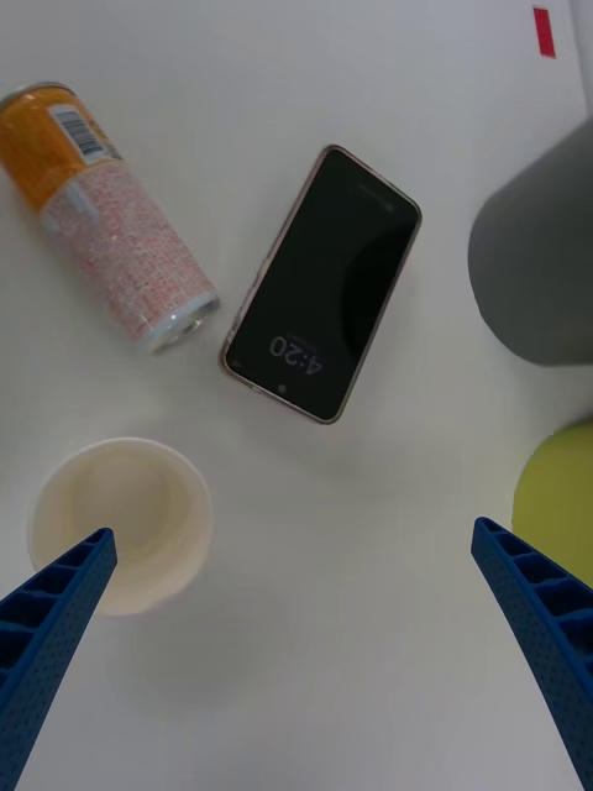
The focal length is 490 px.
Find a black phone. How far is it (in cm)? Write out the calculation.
Pixel: (311, 317)
Opposite edges: (269, 254), (382, 310)
Span in pixels = √((382 − 269)² + (310 − 254)²) = 126 px
Actual span ≈ 7.7 cm
Depth = focal length × actual span ÷ span in pixels = 490 × 7.7 ÷ 126 = 29.9 cm
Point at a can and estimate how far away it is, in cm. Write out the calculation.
Pixel: (54, 152)
Opposite edges: (59, 240), (140, 182)
Span in pixels = √((140 − 59)² + (240 − 182)²) = 100 px
Actual span ≈ 5.0 cm
Depth = focal length × actual span ÷ span in pixels = 490 × 5.0 ÷ 100 = 24.5 cm
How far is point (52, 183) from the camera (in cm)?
23.0
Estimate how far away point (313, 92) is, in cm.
33.8
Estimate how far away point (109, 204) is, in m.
0.23
